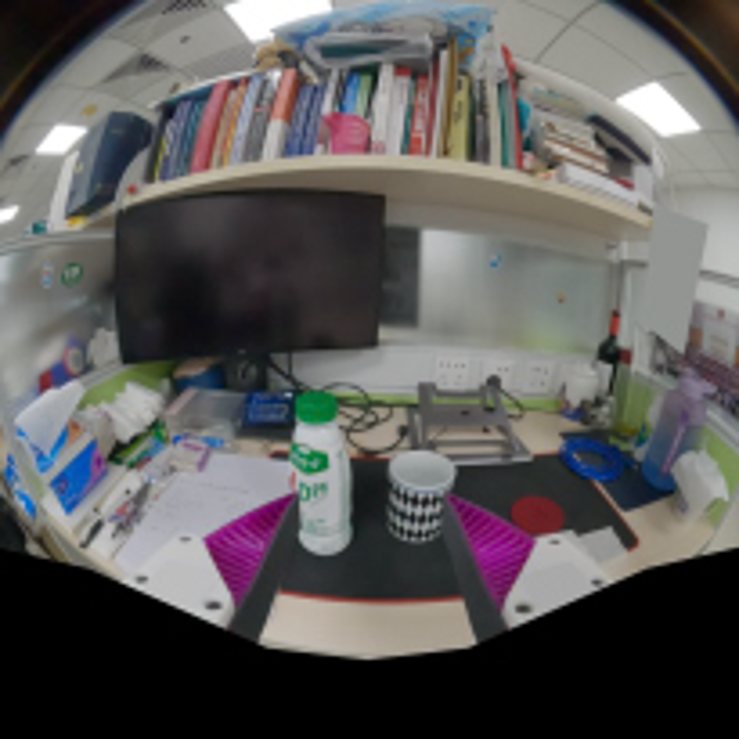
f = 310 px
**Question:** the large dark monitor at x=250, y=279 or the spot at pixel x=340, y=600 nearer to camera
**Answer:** The spot at pixel x=340, y=600, it seems.

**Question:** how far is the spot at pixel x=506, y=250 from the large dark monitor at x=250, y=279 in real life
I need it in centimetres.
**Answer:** My estimate is 56.3 cm.

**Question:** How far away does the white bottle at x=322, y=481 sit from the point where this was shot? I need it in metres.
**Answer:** Roughly 0.284 m.

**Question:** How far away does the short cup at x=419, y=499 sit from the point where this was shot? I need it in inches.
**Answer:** 12.9 in or so.

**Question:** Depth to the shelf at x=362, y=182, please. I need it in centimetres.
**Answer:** Roughly 48.5 cm from the viewpoint.

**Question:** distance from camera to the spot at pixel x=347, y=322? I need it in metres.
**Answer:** Looks like 0.628 m.

